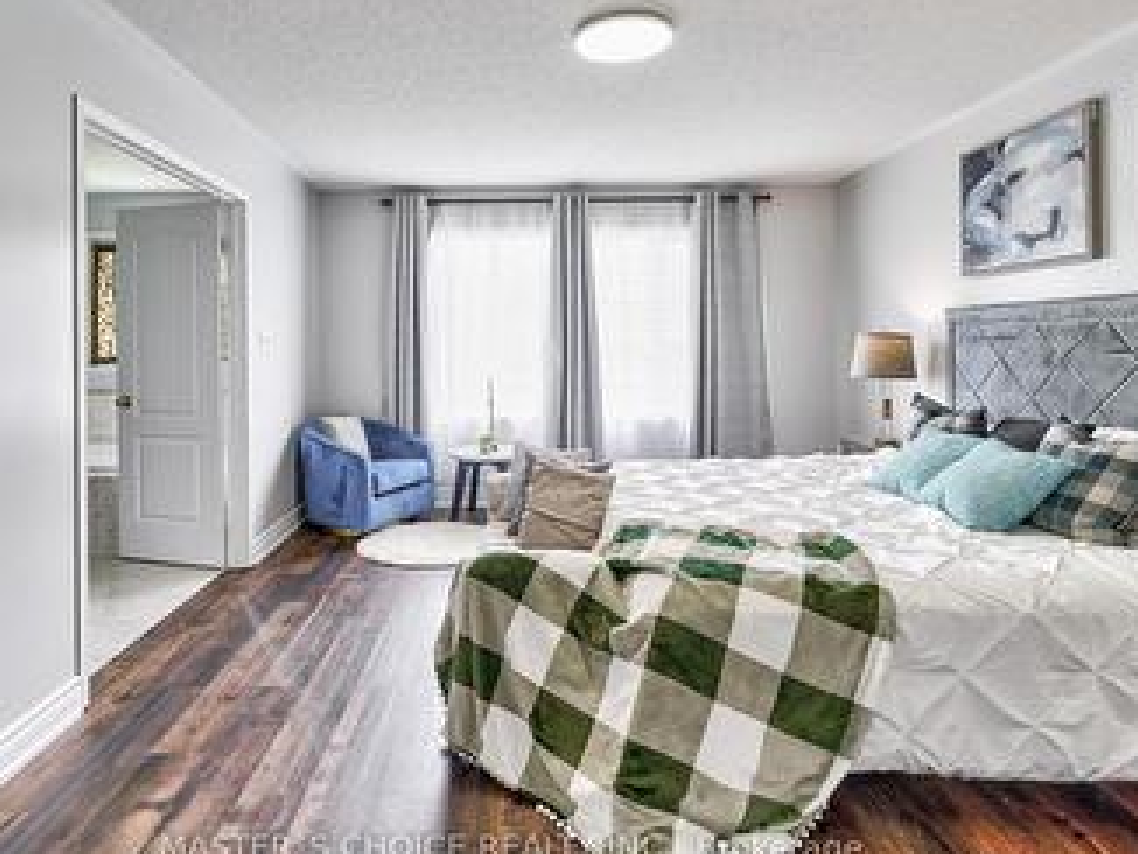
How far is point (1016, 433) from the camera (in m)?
3.10
